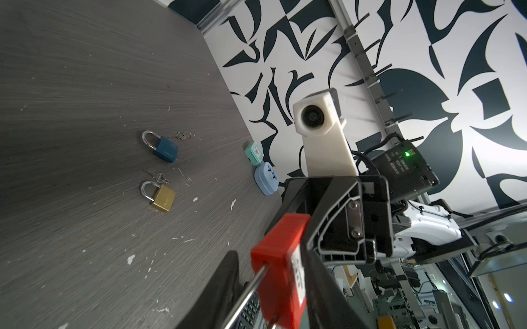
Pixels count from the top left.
Operator: Suppose the brass padlock seen at (x=163, y=199) and a cup placed at the exact middle of the image trade positions. Which way does the brass padlock seen at (x=163, y=199) travel, left or right? Format: JSON
Robot: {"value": "right"}
Operator: Which way should the brass padlock seen at (x=163, y=199) be pushed to move it toward the nearest side edge of the photo, right or left? Format: JSON
Robot: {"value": "left"}
Operator: Laying a cloth over one half of the frame, right or left, which half leaves the blue padlock seen at (x=165, y=149) uncovered? Format: JSON
Robot: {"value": "right"}
